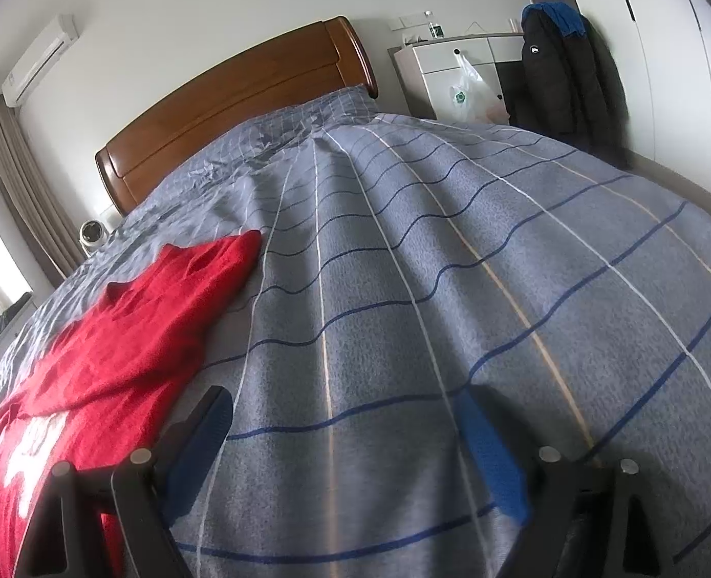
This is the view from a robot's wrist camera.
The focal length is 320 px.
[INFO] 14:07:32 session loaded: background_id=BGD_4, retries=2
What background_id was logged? BGD_4
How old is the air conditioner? Can't tell from a photo.
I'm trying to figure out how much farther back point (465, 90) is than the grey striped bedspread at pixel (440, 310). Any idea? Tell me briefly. 41.3 in.
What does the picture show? A gripper is held over a bed with a checked cover and a red garment on it, in a bedroom with a desk and a dark jacket in the background.
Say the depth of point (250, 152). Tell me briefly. Close to 44.8 in.
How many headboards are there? There is one headboard.
